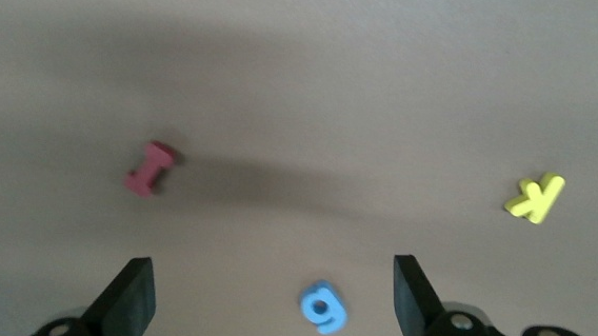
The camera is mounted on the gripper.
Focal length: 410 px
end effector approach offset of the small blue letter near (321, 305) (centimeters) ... 9.5
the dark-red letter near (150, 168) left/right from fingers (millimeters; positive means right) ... -75
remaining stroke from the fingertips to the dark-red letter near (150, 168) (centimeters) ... 7.2
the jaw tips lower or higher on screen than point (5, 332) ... higher
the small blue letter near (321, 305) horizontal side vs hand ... right
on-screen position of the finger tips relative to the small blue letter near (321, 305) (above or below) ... above
